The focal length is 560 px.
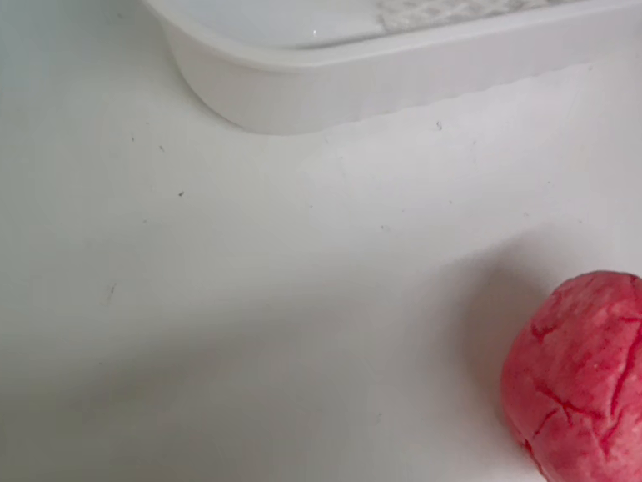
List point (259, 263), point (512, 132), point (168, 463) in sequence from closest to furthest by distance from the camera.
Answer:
point (168, 463) → point (259, 263) → point (512, 132)

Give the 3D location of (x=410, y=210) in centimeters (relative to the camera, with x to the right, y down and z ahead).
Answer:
(3.7, -1.2, 22.5)

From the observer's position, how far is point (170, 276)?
211 mm

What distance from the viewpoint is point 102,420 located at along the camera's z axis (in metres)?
0.196

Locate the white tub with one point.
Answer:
[349, 91]

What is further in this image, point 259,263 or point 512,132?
point 512,132

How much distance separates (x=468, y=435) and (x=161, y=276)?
120 millimetres

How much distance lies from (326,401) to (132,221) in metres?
0.090

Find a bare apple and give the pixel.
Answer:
(614,390)

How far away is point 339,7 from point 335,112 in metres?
0.062

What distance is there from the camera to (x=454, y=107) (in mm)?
243

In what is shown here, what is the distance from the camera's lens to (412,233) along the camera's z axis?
0.222 m

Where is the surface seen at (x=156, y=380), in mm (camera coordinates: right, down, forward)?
(-50, 42, 201)

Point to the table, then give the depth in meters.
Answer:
(2,281), 0.207 meters

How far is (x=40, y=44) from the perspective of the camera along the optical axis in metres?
0.234

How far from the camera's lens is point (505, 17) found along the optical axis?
186 millimetres

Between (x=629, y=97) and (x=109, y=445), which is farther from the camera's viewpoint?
(x=629, y=97)

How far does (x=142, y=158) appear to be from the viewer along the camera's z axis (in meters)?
0.223

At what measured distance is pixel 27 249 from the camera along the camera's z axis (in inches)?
8.29

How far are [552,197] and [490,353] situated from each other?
0.241 ft
